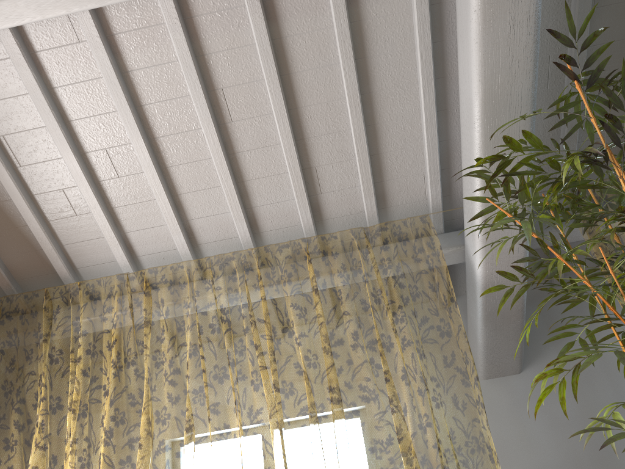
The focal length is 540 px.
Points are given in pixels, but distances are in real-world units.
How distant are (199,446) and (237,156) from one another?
31.2 feet

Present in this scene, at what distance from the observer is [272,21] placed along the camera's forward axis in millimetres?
2887

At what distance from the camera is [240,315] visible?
1191 centimetres

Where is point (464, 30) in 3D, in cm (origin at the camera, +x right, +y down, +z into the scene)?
(71, -96, 254)

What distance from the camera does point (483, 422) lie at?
823 cm

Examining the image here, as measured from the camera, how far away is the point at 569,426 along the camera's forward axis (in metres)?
3.62

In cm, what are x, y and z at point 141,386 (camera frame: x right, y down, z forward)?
(-379, 339, 1204)

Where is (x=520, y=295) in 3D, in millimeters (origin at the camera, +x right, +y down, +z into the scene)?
(819, 242, 2134)

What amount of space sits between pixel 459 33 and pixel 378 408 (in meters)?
8.63

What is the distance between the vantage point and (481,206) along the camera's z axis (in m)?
2.97

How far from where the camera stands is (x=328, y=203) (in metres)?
3.57

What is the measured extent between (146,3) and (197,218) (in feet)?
4.40

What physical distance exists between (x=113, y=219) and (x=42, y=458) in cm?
1868

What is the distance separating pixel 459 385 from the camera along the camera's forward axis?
378 inches

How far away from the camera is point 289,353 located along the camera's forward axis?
11.3 m

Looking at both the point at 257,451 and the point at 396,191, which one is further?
the point at 257,451

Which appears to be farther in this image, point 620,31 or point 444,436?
point 444,436

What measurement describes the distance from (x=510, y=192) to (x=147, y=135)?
207 centimetres

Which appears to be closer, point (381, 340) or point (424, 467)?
point (424, 467)

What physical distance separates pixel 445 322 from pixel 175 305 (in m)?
5.66

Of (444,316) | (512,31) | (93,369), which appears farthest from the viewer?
(93,369)

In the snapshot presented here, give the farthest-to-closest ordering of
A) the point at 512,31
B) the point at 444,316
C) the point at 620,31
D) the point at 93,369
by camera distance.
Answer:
the point at 93,369 > the point at 444,316 > the point at 620,31 > the point at 512,31

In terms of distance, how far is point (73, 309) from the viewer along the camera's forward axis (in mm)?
12499
